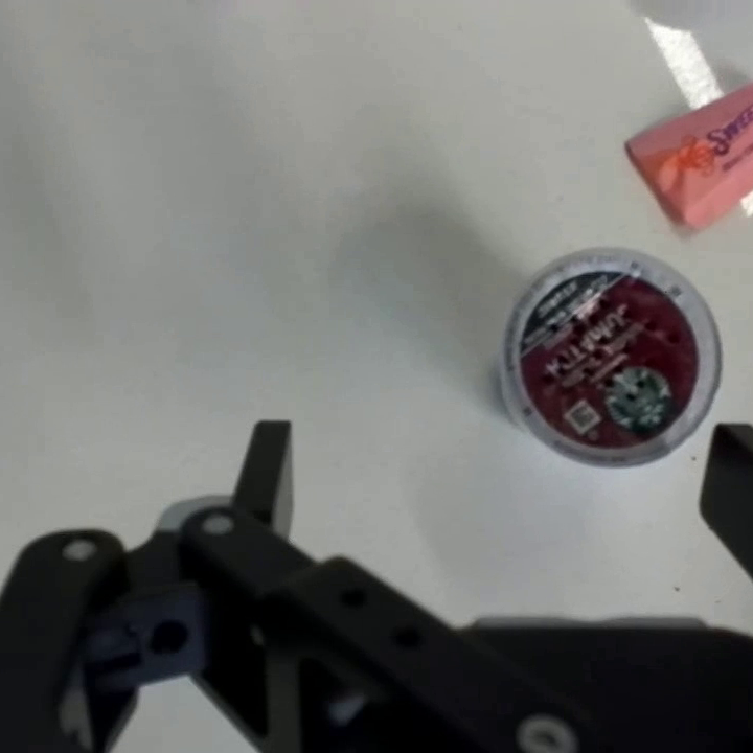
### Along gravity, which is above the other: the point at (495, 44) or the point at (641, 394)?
point at (641, 394)

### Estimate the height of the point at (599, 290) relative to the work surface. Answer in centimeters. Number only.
4

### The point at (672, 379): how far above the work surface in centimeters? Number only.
5

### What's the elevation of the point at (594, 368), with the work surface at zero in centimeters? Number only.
4

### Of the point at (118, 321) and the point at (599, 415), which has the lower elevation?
point at (118, 321)

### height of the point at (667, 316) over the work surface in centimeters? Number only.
5

